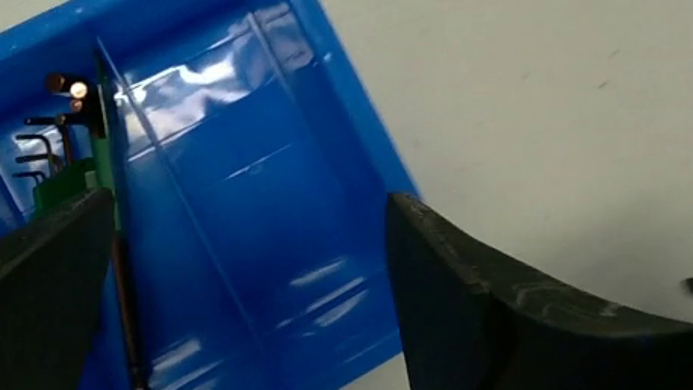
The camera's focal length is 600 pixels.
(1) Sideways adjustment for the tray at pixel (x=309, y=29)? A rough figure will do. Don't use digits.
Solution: right: one inch
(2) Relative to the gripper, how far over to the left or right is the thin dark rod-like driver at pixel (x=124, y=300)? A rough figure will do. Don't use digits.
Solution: left: three inches
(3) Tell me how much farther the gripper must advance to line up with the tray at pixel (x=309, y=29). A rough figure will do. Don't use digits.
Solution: five inches
